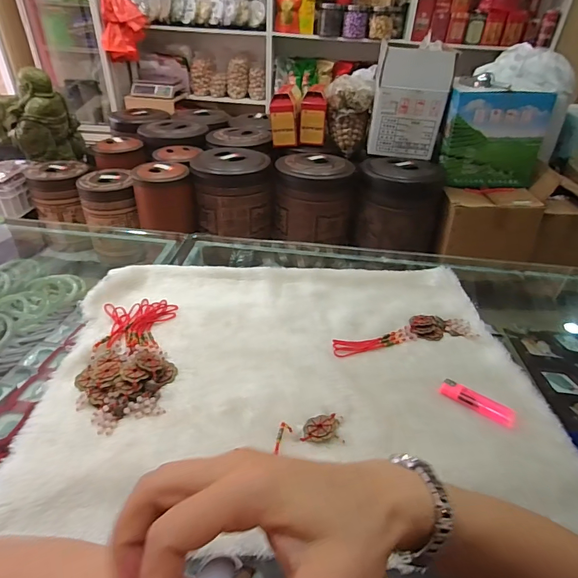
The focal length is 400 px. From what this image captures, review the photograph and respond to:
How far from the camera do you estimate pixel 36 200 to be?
77.28 inches

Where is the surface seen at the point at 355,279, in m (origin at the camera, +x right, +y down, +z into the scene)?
(0.108, -0.015, 0.642)

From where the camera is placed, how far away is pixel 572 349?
736 mm

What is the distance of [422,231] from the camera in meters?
1.82

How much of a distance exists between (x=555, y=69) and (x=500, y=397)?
188.7cm

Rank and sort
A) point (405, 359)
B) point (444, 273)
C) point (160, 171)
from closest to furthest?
point (405, 359) → point (444, 273) → point (160, 171)

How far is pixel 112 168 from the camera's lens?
6.744ft

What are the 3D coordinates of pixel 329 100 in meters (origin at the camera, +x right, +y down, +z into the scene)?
(0.200, -0.929, 1.952)

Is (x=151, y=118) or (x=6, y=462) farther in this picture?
(x=151, y=118)

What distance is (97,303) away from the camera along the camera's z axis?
1.868 feet

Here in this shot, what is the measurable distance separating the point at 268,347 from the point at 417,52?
1690mm

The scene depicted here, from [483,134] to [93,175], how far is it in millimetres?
1849

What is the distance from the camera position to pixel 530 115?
5.338ft

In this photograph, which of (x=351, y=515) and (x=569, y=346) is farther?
(x=569, y=346)

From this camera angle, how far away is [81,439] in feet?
1.31

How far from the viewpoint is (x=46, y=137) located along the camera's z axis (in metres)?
2.16

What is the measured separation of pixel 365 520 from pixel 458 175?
1954 millimetres

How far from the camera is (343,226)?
191.9 centimetres

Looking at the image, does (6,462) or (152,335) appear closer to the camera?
(6,462)

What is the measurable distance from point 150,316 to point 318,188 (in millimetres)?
1439

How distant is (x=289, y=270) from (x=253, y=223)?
4.313 ft

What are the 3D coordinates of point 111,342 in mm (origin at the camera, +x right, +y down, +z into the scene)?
(-227, 69, 509)

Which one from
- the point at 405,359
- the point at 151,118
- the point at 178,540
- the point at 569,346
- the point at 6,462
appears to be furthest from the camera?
the point at 151,118
